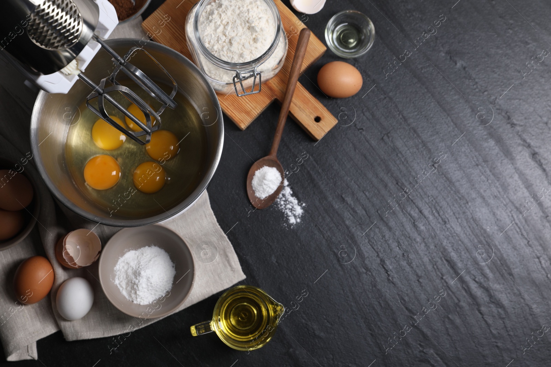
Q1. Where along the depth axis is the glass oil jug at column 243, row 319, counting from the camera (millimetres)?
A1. 686

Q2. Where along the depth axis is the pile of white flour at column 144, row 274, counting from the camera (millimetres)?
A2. 647

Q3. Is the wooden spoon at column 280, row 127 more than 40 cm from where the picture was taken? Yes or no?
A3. yes

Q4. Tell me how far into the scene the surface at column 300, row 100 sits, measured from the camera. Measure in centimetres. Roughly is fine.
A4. 69

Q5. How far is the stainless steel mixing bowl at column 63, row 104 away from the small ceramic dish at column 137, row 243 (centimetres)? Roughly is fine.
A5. 20

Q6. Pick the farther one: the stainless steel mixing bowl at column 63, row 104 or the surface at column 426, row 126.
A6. surface at column 426, row 126

